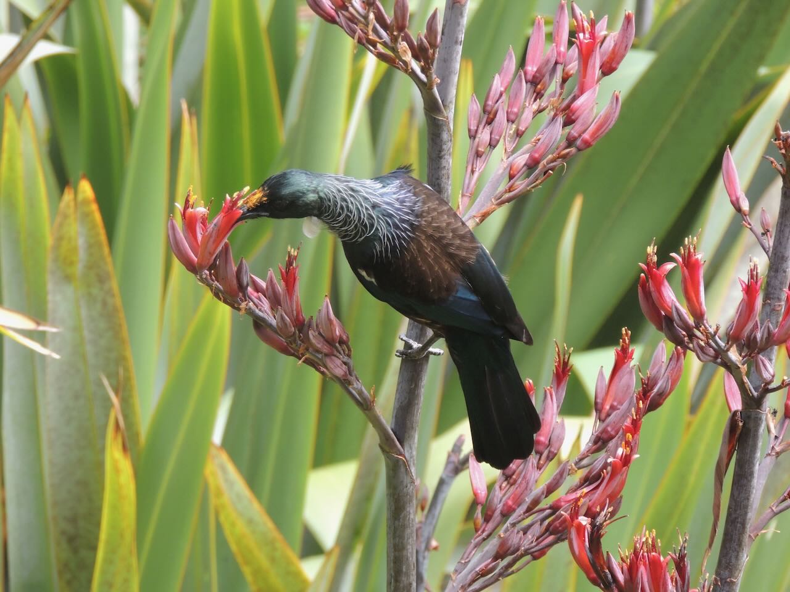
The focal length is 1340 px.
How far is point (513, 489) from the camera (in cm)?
105.9
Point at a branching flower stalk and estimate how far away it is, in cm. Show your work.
Position in the image: (271, 304)
Opposite edges: (179, 207), (402, 460)
Size in the image = sqrt((402 - 179)**2 + (460 - 207)**2) = 337 px
Real size ~ 23.4 cm
Distance from the camera = focal length * real size / size in the image = 1340 * 23.4 / 337 = 93.0 cm
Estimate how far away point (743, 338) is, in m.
0.883
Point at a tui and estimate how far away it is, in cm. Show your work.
Position in the image: (425, 286)
Opposite edges: (299, 169), (539, 428)
Size in the image = sqrt((539 - 299)**2 + (428 - 169)**2) = 353 px
Real size ~ 28.3 cm
Distance from the camera = focal length * real size / size in the image = 1340 * 28.3 / 353 = 107.4 cm
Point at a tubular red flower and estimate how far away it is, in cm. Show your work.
Position in the image: (619, 377)
Opposite edges: (604, 419), (631, 332)
Size in the image = sqrt((631 - 604)**2 + (419 - 332)**2) = 91 px
Real size ~ 7.1 cm
Distance from the camera = focal length * real size / size in the image = 1340 * 7.1 / 91 = 104.5 cm
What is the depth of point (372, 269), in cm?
109.6
